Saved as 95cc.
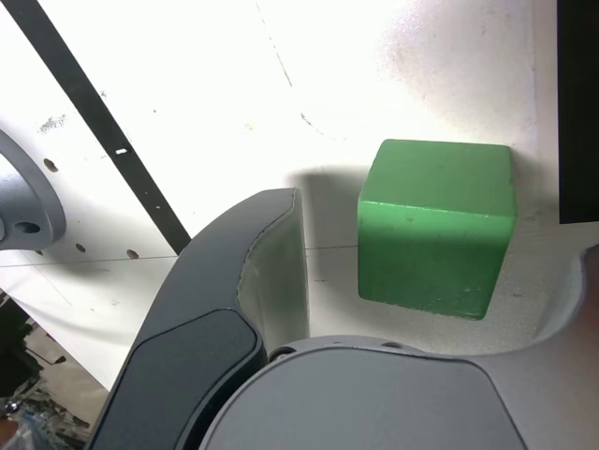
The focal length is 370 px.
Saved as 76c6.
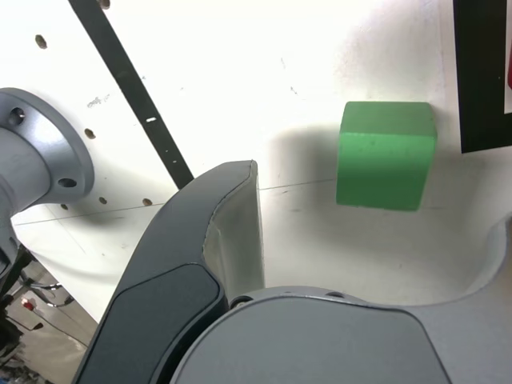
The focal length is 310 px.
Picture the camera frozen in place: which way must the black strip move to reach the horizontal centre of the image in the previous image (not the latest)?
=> left
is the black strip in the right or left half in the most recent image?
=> left
